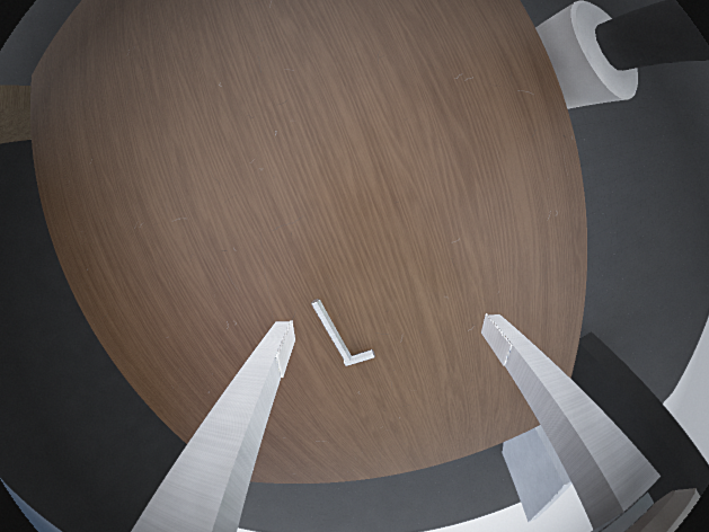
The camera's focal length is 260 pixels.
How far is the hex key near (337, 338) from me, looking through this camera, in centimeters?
17.4 centimeters

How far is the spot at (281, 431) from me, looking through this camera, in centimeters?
22.9 centimeters

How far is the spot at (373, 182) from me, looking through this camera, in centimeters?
14.3 centimeters

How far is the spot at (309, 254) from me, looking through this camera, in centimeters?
15.9 centimeters

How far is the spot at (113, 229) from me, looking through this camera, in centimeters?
15.4 centimeters

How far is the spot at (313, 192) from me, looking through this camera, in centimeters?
14.6 centimeters

